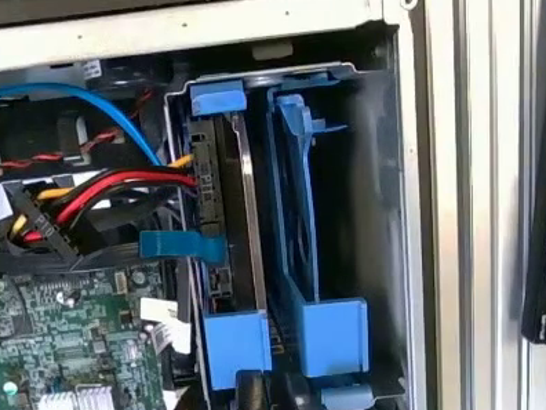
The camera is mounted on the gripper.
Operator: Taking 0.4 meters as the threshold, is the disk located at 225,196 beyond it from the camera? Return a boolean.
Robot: False
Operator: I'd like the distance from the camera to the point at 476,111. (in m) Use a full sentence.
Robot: Looking through the camera, the point at 476,111 is about 0.344 meters away.
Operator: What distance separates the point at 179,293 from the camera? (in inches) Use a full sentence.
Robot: The point at 179,293 lies at roughly 9.8 inches from the camera.
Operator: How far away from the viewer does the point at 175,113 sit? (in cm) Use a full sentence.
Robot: Along the camera's viewing axis, the point at 175,113 is 17.0 centimeters out.
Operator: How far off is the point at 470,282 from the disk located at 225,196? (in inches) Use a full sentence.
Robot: The estimated distance from the point at 470,282 to the disk located at 225,196 is 9.5 inches.
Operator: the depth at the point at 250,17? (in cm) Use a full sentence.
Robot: The depth of the point at 250,17 is 15.0 centimeters.
